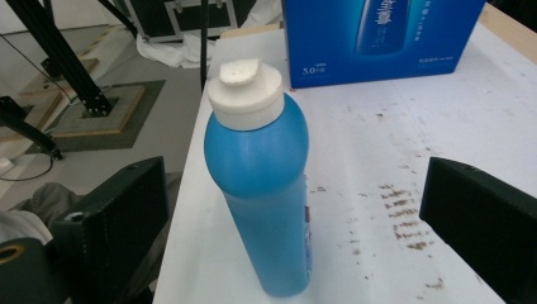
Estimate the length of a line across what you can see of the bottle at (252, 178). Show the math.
True span ~ 4.2 cm
Edges: (213, 179), (305, 177)
Span in the image = sqrt((305 - 213)**2 + (179 - 177)**2) = 92 px
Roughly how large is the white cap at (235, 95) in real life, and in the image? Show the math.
True span ~ 2.9 cm
Edges: (210, 98), (281, 91)
Span in the image = sqrt((281 - 210)**2 + (98 - 91)**2) = 71 px
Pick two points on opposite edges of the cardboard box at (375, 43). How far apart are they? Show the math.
True span ~ 24.3 cm
Edges: (288, 43), (465, 43)
Span in the image = 465 - 288 = 177 px
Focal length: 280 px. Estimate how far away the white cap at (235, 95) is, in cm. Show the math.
Depth = focal length * true span / span in the image = 280 * 2.9 / 71 = 11.4 cm
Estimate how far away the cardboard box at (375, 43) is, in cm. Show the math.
Depth = focal length * true span / span in the image = 280 * 24.3 / 177 = 38.4 cm
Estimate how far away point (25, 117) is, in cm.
165.5
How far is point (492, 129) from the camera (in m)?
0.33
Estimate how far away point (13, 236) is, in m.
0.38
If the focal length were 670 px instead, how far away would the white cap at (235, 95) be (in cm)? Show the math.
Depth = focal length * true span / span in the image = 670 * 2.9 / 71 = 27.4 cm
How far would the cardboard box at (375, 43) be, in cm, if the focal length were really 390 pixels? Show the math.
Depth = focal length * true span / span in the image = 390 * 24.3 / 177 = 53.5 cm
